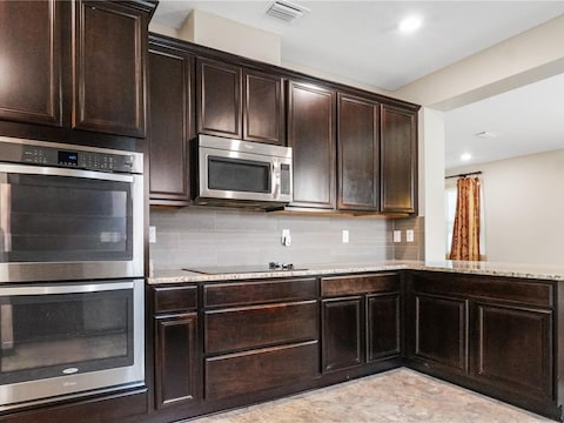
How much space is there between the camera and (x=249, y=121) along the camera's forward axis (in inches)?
115

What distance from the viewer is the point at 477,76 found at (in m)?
3.55

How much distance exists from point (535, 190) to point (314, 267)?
598cm

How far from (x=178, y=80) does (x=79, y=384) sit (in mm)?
1898

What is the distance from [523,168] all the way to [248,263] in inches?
251

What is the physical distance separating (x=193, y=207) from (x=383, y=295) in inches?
65.3

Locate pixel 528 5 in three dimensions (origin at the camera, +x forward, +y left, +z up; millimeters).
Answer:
(2843, -1631, 1378)

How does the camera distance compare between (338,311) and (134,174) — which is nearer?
(134,174)

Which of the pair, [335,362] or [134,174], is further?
[335,362]

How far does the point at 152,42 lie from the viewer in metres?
2.50

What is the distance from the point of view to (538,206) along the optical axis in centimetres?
734

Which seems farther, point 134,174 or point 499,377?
point 499,377

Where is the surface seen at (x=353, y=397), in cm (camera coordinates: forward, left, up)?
(278, -47, -126)

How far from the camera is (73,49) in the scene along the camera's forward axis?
1973 mm

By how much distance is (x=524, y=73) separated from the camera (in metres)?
3.24

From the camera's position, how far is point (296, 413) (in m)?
2.51

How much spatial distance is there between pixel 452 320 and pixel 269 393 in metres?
1.46

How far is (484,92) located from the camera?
360 cm

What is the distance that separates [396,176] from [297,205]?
1179 millimetres

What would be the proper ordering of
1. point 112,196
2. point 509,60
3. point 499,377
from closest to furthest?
1. point 112,196
2. point 499,377
3. point 509,60

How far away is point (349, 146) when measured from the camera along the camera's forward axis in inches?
139

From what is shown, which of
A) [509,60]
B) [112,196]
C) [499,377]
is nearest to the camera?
[112,196]

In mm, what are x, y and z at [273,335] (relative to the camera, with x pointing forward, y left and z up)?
(2642, 64, -815)
